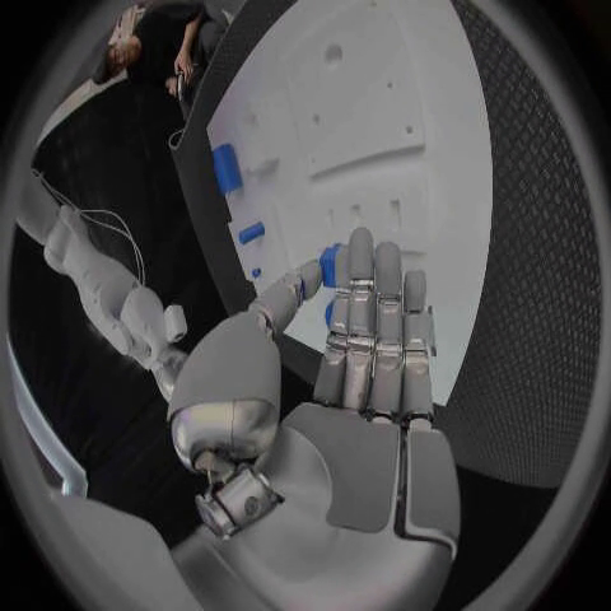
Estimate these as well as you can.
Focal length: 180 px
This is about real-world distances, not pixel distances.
The spot at (200, 283) and the spot at (449, 256) are 787 millimeters apart.
Seen from the camera, the spot at (191, 191) lies at a depth of 422 millimeters.
Comparing the spot at (199, 183) and the spot at (449, 256), the smaller distance from the camera belongs to the spot at (449, 256).
The spot at (251, 294) appears at a camera distance of 434 millimeters.
Of the spot at (200, 283) and the spot at (287, 127), nearest the camera position is the spot at (287, 127).
From the lens, the spot at (437, 229) is about 110 millimeters away.
The distance from the spot at (199, 183) to the spot at (437, 229) is 511 millimeters.
